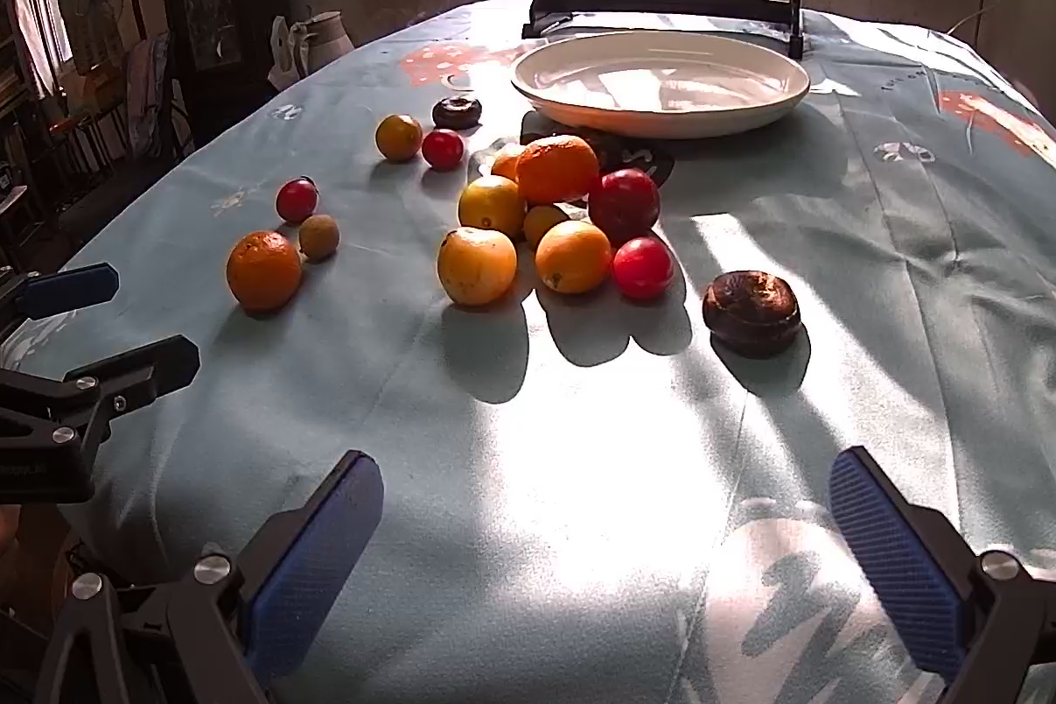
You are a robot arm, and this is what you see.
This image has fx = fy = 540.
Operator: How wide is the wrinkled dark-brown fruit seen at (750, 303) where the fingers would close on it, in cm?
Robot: It measures about 4.2 cm.
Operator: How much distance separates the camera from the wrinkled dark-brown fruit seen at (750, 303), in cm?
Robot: About 22.3 cm.
